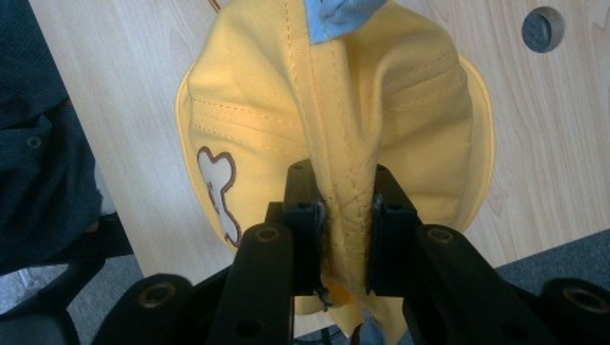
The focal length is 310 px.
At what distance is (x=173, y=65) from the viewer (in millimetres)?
331

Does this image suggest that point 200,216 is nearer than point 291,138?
No

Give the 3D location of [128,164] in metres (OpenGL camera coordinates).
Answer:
(-0.193, 0.008, -0.342)

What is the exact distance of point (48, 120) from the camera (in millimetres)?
357

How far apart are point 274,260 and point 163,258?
340mm

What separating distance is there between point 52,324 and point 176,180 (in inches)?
8.59

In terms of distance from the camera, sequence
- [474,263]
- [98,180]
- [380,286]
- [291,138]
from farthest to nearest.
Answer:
[98,180], [291,138], [380,286], [474,263]

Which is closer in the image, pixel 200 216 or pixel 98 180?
pixel 200 216

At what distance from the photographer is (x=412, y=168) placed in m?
0.146

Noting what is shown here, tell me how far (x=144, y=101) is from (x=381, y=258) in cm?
33.2

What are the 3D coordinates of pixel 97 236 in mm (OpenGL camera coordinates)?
(-337, -105, -505)

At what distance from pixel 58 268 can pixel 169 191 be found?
914mm

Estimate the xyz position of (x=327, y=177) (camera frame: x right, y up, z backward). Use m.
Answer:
(0.006, -0.001, -0.084)

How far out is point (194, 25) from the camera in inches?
12.89

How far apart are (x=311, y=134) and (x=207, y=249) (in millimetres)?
311

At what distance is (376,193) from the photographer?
0.289ft

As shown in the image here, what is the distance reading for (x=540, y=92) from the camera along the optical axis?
1.167 ft

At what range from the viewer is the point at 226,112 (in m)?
0.122

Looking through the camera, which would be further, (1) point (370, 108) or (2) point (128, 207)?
(2) point (128, 207)

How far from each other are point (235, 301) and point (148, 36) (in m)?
0.353

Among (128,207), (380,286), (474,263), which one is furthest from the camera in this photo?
(128,207)

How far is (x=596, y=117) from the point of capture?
0.361 m

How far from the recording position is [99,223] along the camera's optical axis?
1.648 ft
